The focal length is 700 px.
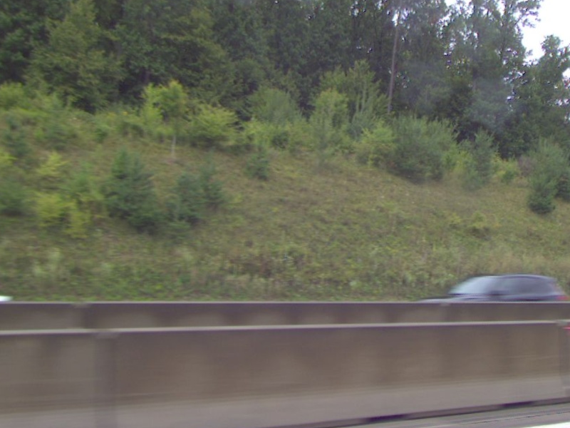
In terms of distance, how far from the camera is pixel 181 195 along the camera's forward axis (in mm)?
35046

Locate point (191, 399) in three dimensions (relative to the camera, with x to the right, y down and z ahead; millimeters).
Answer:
(-893, 1691, 6608)

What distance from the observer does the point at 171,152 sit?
40.8 meters

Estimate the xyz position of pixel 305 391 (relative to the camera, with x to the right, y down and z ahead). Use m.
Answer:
(0.21, 1.79, 7.21)

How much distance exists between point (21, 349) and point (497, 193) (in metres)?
50.8

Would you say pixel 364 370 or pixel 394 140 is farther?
pixel 394 140

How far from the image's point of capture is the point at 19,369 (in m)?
5.93

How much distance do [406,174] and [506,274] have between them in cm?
1221

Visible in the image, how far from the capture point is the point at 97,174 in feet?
119

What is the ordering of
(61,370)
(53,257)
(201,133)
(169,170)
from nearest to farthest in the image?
(61,370) < (53,257) < (169,170) < (201,133)

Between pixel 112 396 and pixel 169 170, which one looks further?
pixel 169 170

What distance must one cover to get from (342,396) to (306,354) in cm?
60

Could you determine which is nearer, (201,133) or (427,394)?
(427,394)

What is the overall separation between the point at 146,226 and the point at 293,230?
8130 mm

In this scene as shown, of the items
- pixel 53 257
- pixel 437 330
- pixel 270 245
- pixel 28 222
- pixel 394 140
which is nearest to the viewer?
pixel 437 330

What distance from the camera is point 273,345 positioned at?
7067mm

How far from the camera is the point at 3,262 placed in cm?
2831

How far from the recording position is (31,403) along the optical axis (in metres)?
5.96

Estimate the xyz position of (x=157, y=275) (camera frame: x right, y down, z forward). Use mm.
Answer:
(-5508, 2568, 30517)

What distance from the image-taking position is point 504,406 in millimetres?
8175

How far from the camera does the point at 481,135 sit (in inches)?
2193

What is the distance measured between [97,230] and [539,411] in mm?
26774

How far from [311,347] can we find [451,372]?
6.32ft
